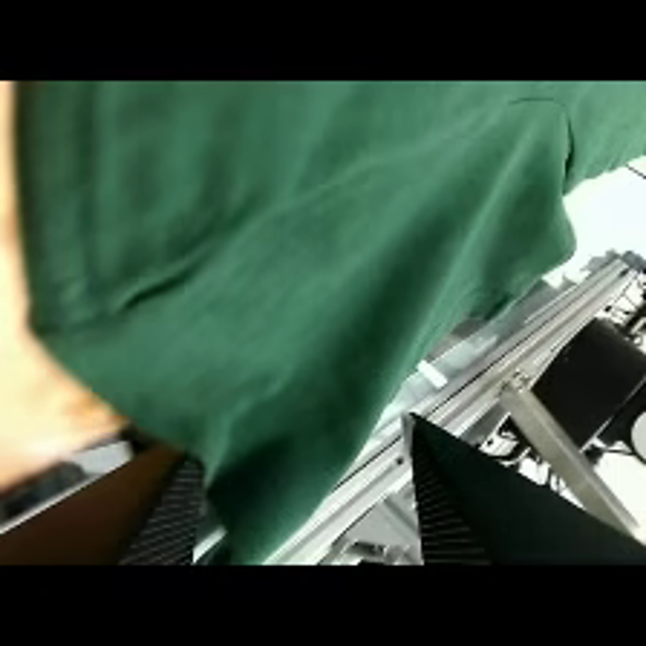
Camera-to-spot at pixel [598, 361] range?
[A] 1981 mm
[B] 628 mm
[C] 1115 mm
B
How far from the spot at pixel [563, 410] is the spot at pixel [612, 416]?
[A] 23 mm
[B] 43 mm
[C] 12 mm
B
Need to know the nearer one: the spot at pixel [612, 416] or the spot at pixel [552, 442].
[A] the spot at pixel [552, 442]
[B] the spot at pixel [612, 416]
A
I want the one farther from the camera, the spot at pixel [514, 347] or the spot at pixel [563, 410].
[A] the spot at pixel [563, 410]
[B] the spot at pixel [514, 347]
A
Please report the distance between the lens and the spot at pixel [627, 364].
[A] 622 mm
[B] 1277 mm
A
